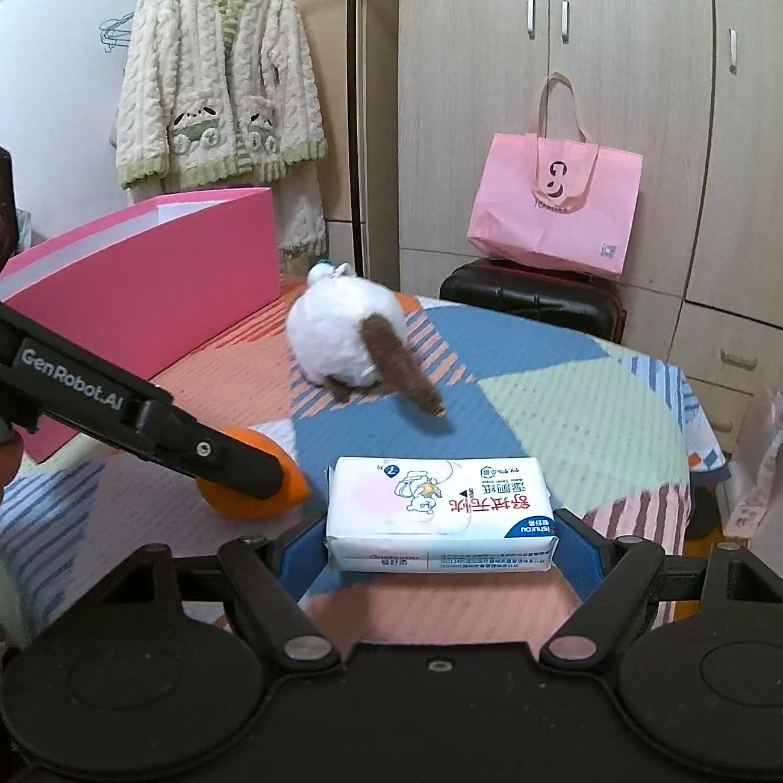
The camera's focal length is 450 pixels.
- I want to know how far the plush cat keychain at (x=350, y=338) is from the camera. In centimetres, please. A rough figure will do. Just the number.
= 24
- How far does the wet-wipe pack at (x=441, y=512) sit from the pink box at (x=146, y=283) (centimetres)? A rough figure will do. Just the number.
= 27
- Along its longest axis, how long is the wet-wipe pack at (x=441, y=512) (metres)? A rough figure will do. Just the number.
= 0.07
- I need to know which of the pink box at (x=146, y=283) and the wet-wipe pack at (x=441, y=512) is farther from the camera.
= pink box
